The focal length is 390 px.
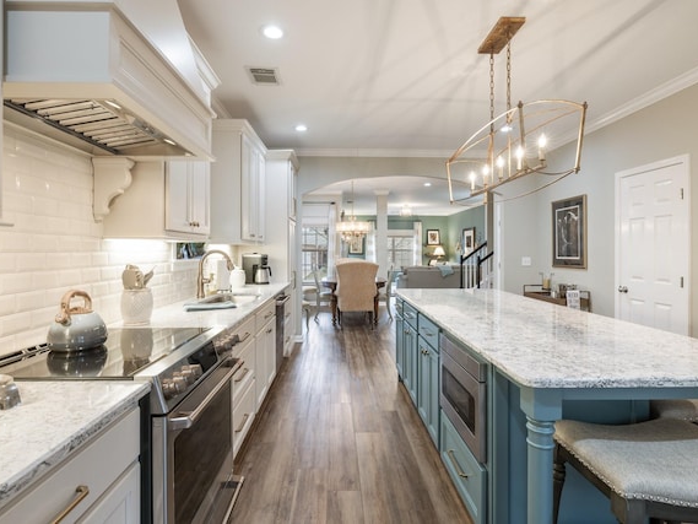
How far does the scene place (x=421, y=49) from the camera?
8.88 ft

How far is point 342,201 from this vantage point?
32.9 feet

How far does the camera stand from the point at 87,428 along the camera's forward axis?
32.1 inches

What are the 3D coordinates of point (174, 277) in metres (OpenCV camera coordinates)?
(-1.26, 0.12, 2.81)

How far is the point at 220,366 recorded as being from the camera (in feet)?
5.47

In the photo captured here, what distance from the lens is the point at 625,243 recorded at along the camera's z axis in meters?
4.07

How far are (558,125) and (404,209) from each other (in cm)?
688

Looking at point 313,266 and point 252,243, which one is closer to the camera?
point 252,243

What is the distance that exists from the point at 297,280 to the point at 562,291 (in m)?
3.35

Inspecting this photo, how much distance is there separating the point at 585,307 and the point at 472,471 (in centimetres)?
366

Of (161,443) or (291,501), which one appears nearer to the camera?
(161,443)

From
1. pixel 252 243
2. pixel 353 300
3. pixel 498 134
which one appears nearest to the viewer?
pixel 252 243

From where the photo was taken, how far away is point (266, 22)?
2385 mm

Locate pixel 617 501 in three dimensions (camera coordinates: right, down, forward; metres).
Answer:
(0.75, 0.67, 1.12)

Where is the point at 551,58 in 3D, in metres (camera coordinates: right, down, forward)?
(1.47, -1.48, 2.88)

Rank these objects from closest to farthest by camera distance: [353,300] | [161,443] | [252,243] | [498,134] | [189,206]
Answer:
[161,443]
[189,206]
[252,243]
[498,134]
[353,300]

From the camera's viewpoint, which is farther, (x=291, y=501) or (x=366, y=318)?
(x=366, y=318)

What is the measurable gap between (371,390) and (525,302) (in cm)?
152

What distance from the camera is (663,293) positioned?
3.60 metres

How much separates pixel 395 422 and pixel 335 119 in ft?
9.82

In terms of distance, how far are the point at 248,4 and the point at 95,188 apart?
1323mm

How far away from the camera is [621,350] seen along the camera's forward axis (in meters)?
1.51

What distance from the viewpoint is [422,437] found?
2.64 m
